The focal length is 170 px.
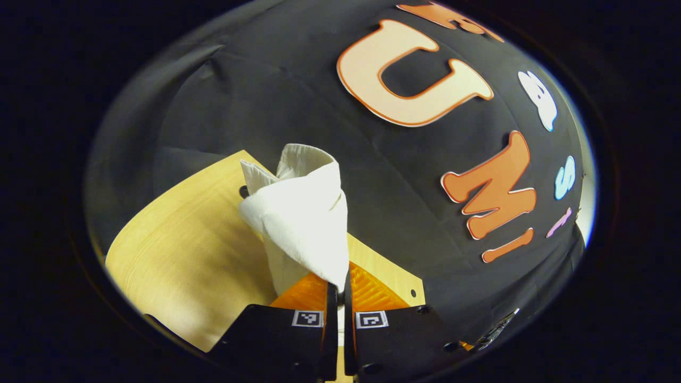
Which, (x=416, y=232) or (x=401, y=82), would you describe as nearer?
(x=401, y=82)

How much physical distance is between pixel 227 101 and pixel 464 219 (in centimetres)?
91.5

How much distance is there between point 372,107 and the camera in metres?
0.344

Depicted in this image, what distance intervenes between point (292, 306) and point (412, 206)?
0.486 m

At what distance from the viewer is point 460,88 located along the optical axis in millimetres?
237

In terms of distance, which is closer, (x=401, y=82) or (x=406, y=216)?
(x=401, y=82)

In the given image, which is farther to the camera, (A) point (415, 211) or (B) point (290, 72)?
(A) point (415, 211)

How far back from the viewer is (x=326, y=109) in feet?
1.251

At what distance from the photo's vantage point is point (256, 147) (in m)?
0.510

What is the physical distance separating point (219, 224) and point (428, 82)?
0.621 meters

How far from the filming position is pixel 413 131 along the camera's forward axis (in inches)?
13.92

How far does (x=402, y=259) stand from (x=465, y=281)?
487 millimetres

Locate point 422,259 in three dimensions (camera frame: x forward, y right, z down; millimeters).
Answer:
(649, 367, 330)

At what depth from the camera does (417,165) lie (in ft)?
1.326

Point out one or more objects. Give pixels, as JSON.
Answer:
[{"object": "table", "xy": [181, 249]}, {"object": "trousers", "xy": [298, 218]}]

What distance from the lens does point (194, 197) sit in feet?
1.067

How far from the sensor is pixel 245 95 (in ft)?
1.264

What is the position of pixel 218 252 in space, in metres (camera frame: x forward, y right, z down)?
(0.293, -0.275, 0.151)
